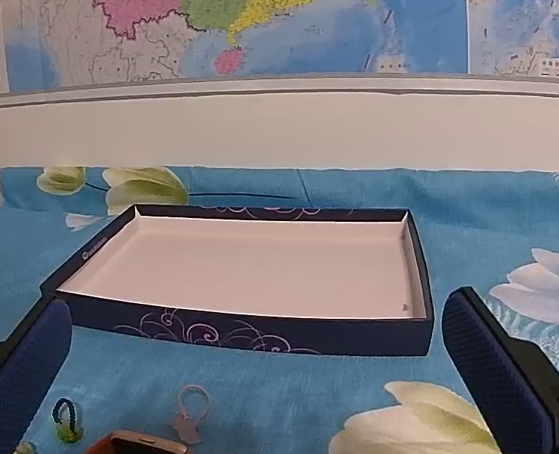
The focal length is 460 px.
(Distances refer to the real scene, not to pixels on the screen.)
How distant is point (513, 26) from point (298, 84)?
26.3 centimetres

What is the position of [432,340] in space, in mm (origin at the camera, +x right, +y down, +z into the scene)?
(109, 83, 309)

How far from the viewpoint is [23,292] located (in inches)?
14.74

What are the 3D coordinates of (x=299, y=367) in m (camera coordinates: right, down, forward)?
(0.014, 0.094, 0.296)

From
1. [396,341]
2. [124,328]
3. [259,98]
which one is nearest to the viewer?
[396,341]

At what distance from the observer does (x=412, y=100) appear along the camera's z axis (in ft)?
1.604

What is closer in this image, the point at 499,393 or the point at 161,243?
the point at 499,393

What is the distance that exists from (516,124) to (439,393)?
13.89 inches

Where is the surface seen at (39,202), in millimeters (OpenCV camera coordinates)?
(-350, -28, 606)

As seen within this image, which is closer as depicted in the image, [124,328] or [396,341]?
[396,341]

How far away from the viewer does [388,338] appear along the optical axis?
291mm

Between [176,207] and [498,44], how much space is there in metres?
0.404

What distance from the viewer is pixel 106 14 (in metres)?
0.511

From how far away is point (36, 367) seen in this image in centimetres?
8.6

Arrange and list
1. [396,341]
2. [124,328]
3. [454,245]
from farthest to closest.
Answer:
[454,245]
[124,328]
[396,341]

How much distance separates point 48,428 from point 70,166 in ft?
1.496

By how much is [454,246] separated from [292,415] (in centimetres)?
25.3

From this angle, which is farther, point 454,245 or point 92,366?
point 454,245

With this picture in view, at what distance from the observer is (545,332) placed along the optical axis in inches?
11.59

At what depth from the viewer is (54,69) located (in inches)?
21.87

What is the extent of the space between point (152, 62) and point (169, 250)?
24.4cm

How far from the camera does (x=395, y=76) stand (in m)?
0.481

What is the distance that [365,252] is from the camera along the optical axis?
17.15 inches
